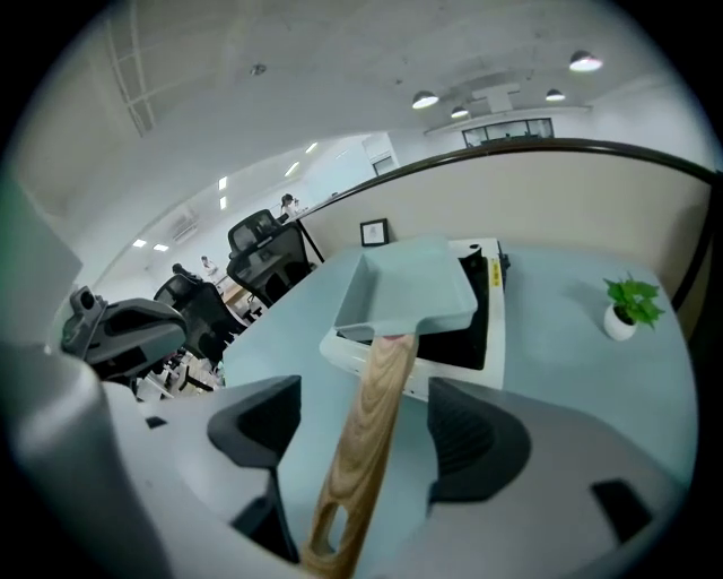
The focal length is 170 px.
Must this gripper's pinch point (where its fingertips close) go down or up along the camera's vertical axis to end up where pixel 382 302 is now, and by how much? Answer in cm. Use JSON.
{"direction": "up", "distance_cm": 3.5}

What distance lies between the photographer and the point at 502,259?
0.864 ft

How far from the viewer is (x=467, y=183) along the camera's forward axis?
0.393m

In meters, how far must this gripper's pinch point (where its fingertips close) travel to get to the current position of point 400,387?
0.048

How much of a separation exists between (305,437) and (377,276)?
314 mm

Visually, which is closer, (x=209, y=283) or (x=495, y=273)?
(x=495, y=273)

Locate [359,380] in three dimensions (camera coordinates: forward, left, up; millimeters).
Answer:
(281, 5, -158)

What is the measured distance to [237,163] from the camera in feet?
5.900

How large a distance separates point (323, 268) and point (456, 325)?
0.725m

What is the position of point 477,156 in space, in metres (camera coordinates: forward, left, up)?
(0.328, -0.299, 0.352)

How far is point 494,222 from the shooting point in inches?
16.18

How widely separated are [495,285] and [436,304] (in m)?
0.113

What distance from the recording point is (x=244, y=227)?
796mm

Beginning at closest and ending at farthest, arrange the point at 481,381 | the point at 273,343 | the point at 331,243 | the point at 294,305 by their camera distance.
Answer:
1. the point at 481,381
2. the point at 273,343
3. the point at 294,305
4. the point at 331,243

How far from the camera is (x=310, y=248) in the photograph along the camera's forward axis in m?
1.264

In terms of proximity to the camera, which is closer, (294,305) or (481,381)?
(481,381)

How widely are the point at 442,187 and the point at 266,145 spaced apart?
300.1cm

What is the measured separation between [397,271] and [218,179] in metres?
2.938

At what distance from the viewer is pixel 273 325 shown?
1.873ft

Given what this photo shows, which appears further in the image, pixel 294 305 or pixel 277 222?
pixel 277 222

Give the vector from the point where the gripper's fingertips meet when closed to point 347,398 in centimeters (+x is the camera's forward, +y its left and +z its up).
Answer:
(15.5, 1.9, -13.0)

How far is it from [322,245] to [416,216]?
74.7 centimetres

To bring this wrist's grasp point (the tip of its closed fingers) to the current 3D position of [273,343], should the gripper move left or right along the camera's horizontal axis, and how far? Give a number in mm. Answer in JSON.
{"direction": "left", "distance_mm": 268}

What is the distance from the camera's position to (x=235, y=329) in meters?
1.104

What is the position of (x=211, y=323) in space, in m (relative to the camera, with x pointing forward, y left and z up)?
(1.003, 1.113, -0.244)

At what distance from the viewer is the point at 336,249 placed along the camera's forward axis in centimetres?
107.6

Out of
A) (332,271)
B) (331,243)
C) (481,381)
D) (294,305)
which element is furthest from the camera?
(331,243)
